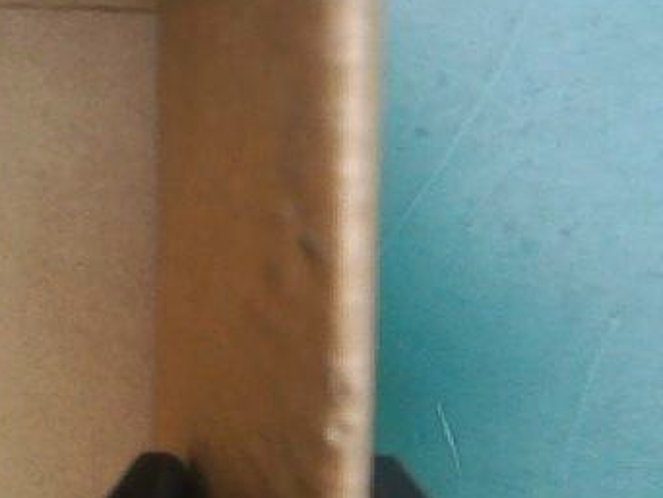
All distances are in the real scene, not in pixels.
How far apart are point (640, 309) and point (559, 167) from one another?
29mm

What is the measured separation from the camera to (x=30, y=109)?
0.513 ft

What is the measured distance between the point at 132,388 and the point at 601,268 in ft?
0.282

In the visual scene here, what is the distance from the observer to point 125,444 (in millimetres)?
169

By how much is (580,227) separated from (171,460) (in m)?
0.091

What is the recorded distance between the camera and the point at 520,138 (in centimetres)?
17.1

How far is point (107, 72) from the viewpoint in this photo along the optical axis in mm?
155

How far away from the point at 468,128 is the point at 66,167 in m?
0.070

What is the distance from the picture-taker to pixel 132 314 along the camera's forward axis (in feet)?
0.542

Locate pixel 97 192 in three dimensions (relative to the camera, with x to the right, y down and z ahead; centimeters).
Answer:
(-4.0, -1.0, 16.2)

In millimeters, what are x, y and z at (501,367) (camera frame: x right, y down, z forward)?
(31, 22, 177)

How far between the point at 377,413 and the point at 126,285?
52mm

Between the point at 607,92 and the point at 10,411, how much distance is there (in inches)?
4.68

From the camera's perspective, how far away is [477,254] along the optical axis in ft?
0.571

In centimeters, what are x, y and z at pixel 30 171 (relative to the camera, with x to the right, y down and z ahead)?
(-5.1, -1.3, 16.0)

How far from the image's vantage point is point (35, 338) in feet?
0.545

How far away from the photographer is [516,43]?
16.9cm

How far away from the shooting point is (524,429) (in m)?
0.179
